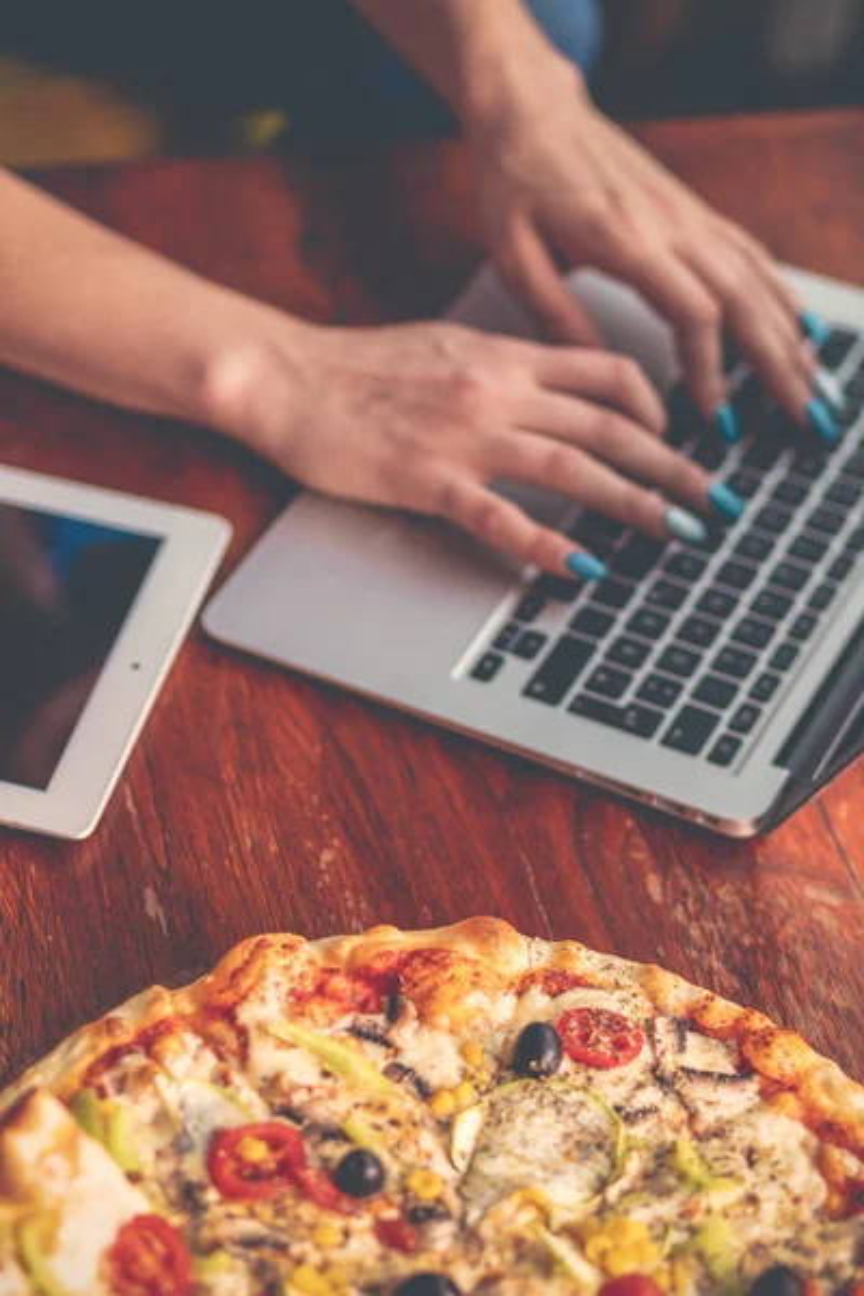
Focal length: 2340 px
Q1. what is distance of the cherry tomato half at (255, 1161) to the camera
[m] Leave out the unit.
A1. 0.606

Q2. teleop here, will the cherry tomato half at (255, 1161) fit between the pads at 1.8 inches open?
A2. Yes.

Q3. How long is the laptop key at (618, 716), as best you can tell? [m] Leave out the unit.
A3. 0.028

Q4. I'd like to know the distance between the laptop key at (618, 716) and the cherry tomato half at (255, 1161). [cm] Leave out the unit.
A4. 19.6

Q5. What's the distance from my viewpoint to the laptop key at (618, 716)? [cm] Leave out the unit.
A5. 72.8

